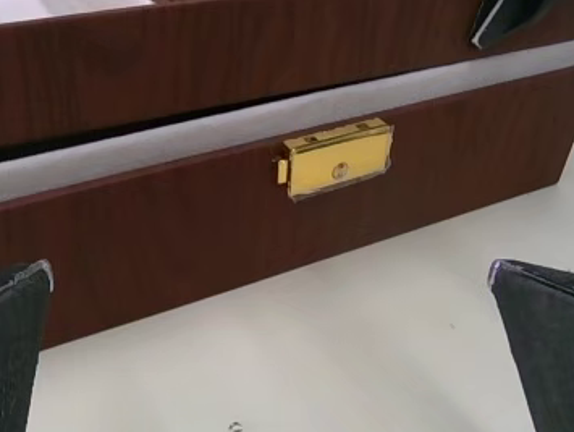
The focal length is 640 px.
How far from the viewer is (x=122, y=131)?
0.510ft

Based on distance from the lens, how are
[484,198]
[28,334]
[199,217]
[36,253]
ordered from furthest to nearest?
[484,198] → [199,217] → [36,253] → [28,334]

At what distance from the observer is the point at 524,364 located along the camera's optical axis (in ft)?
0.31

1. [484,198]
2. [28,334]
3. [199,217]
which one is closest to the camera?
[28,334]

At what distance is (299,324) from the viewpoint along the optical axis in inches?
7.42

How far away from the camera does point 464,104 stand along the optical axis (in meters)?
0.21

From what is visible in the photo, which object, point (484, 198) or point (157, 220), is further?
point (484, 198)

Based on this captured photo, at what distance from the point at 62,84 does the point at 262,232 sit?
2.92 inches

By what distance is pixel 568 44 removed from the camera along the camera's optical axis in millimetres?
223

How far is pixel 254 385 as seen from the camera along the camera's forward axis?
16.8 cm

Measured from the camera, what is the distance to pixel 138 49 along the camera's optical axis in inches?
5.69

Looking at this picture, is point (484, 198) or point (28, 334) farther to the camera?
point (484, 198)

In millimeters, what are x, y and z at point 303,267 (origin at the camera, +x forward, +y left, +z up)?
(209, -5, -17)

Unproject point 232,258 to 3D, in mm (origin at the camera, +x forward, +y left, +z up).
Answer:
(188, 16, -13)

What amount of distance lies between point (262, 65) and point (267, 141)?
20 mm

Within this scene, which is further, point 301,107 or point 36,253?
point 301,107

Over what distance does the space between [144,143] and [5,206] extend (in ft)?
0.12

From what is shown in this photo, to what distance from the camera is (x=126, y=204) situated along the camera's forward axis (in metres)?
0.16

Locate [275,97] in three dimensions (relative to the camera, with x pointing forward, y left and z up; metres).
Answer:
(0.177, 0.003, 0.033)

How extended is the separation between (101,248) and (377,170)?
0.276 feet

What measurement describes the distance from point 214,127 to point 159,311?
59 millimetres

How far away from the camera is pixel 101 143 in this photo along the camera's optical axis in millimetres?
150

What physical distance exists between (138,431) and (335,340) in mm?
61
